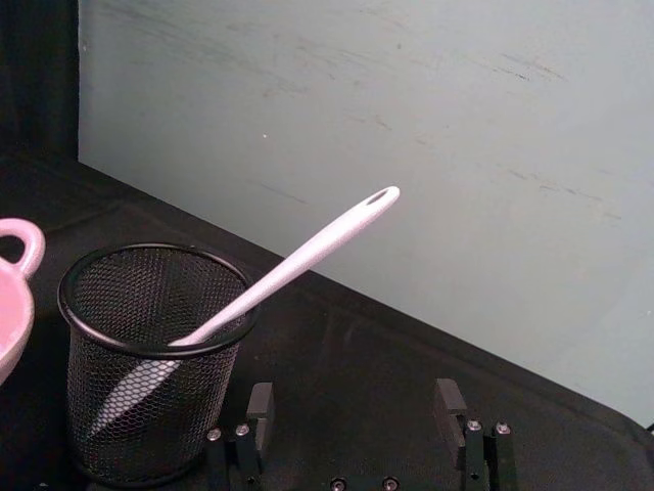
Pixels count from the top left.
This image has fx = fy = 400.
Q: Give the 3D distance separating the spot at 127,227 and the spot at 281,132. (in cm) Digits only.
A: 38.1
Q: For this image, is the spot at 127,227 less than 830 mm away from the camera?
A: yes
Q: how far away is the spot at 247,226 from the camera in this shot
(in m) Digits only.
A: 0.809
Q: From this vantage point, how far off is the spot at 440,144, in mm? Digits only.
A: 643
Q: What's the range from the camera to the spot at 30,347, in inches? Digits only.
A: 10.7
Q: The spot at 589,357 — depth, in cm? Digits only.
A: 69.5
